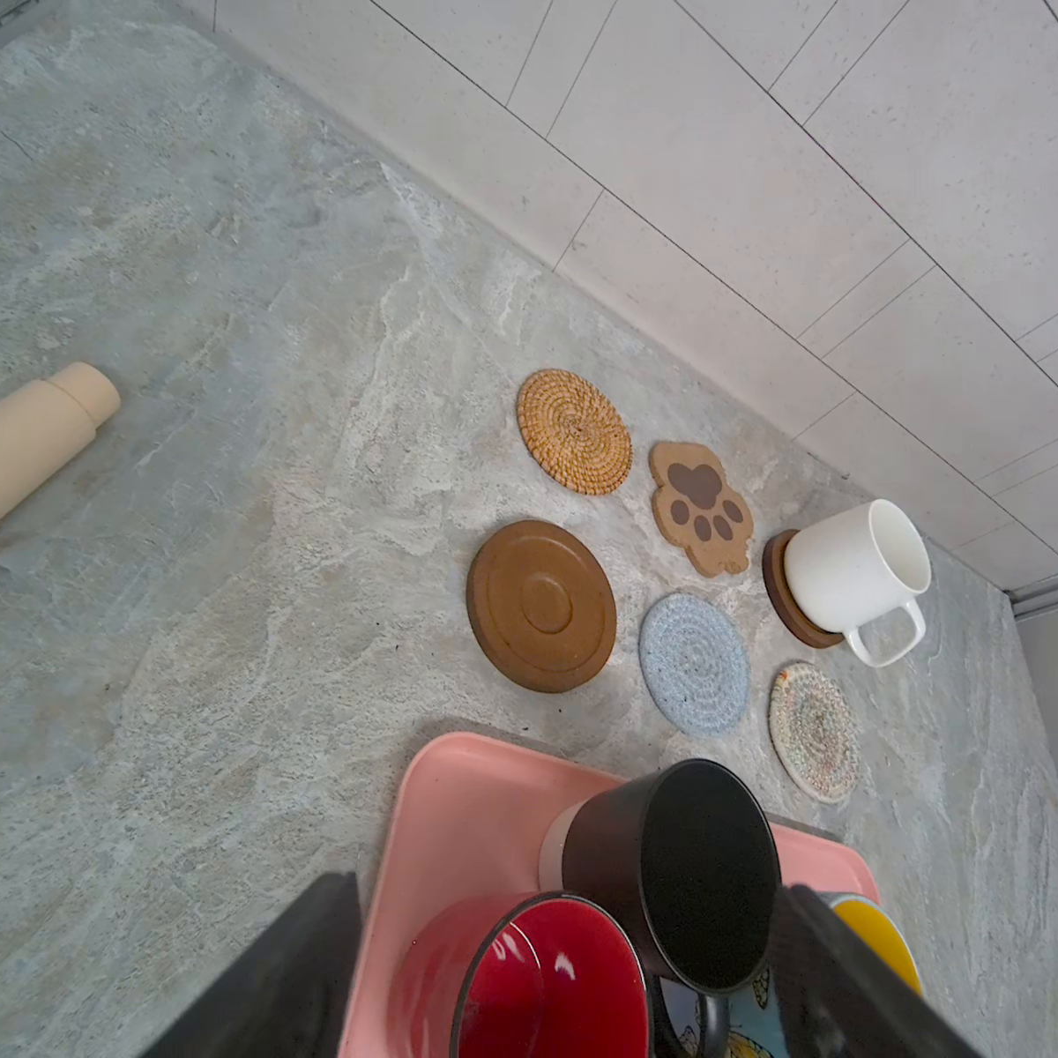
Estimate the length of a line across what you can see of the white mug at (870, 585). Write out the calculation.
Physical span ≈ 11.4 cm
Edges: (806, 615), (928, 559)
Span in the image = √((928 − 806)² + (615 − 559)²) = 134 px
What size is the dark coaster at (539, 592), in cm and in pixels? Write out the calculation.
Physical span ≈ 10.8 cm
Edges: (502, 529), (580, 684)
Span in the image = √((580 − 502)² + (684 − 529)²) = 174 px
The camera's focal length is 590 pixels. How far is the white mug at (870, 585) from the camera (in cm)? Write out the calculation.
Depth = focal length × physical span ÷ span in the image = 590 × 11.4 ÷ 134 = 50.2 cm
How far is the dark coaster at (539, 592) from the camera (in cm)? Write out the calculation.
Depth = focal length × physical span ÷ span in the image = 590 × 10.8 ÷ 174 = 36.6 cm
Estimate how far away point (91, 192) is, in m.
0.341
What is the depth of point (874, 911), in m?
0.296
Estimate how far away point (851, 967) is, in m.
0.071
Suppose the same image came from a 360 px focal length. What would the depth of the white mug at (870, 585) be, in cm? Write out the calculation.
Depth = focal length × physical span ÷ span in the image = 360 × 11.4 ÷ 134 = 30.6 cm
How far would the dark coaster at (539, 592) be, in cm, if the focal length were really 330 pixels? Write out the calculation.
Depth = focal length × physical span ÷ span in the image = 330 × 10.8 ÷ 174 = 20.5 cm
